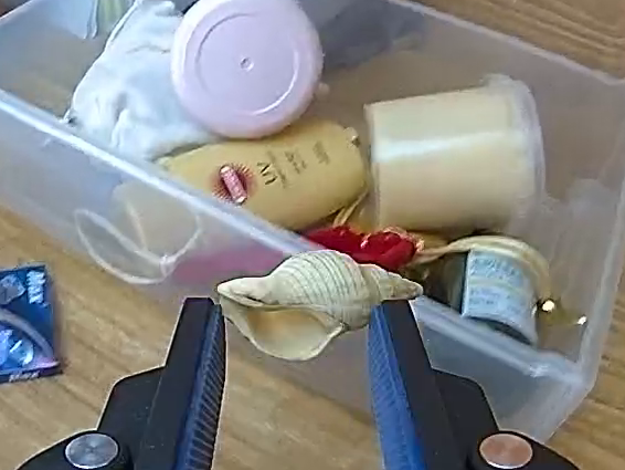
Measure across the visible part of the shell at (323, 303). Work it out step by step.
Real size ≈ 1.7 cm
Endpoints: (306, 255), (336, 336)
Size in the image = √((336 − 306)² + (336 − 255)²) = 86 px
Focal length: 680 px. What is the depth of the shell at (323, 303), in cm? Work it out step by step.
Distance = focal length × real size / size in the image = 680 × 1.7 / 86 = 13.4 cm
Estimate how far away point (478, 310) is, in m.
0.200
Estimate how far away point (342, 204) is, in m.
0.288
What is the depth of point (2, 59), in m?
0.275
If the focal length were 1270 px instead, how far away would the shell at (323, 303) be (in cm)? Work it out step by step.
Distance = focal length × real size / size in the image = 1270 × 1.7 / 86 = 25.1 cm
